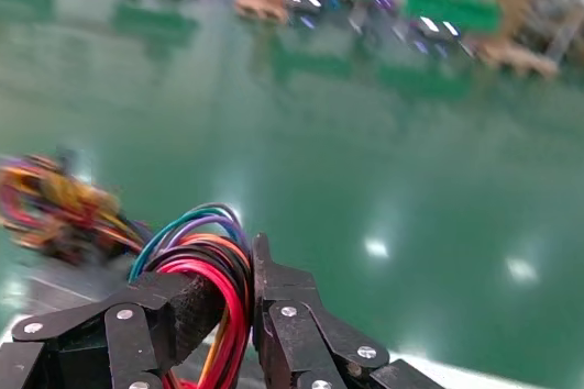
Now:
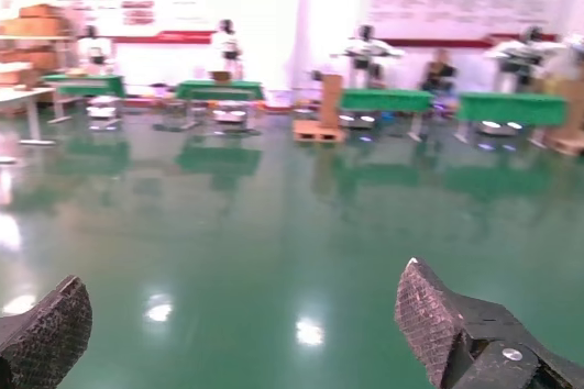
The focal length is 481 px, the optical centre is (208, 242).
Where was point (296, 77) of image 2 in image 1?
out of view
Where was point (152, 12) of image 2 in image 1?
out of view
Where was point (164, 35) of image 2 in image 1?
out of view
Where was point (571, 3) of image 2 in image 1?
out of view
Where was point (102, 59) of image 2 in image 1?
out of view
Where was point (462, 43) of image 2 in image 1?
out of view
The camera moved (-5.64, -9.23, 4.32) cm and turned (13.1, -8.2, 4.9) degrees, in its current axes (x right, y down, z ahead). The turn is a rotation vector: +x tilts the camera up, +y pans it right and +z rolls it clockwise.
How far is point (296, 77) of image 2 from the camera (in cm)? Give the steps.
Same point in image 1: out of view, so can't triangulate
Estimated depth ≈ 582.7 cm
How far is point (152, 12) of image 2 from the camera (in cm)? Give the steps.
Same point in image 1: out of view, so can't triangulate
Estimated depth ≈ 572.2 cm
